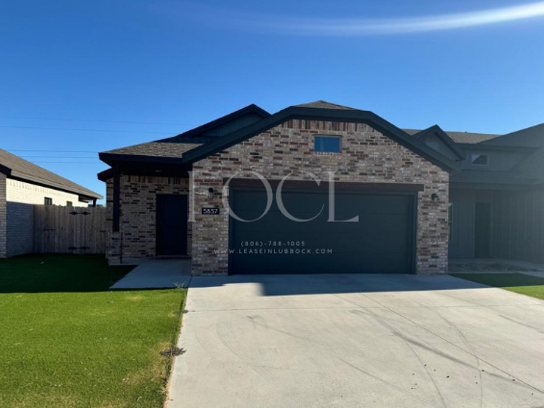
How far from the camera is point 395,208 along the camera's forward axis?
1025 centimetres

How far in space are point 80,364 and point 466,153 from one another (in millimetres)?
16633

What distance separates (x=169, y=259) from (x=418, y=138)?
36.2 ft

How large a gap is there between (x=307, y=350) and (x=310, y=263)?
5493 millimetres

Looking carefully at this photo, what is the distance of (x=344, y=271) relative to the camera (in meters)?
10.0

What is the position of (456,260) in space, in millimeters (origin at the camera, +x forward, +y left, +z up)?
(13764, -7384, -2251)

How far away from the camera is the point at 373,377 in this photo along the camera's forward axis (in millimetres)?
3735

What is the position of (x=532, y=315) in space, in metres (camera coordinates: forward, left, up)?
(6.20, -4.69, -2.02)

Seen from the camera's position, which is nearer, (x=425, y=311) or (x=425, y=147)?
(x=425, y=311)

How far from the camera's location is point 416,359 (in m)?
4.20

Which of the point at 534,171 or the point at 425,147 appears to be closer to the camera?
the point at 425,147

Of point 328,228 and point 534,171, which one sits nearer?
point 328,228

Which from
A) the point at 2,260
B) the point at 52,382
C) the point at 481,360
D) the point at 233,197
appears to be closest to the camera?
the point at 52,382

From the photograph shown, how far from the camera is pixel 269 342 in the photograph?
183 inches

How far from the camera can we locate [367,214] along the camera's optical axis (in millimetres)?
10123

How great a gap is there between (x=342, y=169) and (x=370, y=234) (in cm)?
212

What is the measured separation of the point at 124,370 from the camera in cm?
366

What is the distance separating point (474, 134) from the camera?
64.6ft

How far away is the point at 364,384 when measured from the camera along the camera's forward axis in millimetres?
3577

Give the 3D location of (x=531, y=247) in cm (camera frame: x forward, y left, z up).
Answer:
(1337, -1009, -168)

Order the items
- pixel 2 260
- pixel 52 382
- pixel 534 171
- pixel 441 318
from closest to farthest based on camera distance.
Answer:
1. pixel 52 382
2. pixel 441 318
3. pixel 2 260
4. pixel 534 171

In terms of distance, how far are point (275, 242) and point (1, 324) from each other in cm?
620

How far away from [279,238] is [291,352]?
546 centimetres
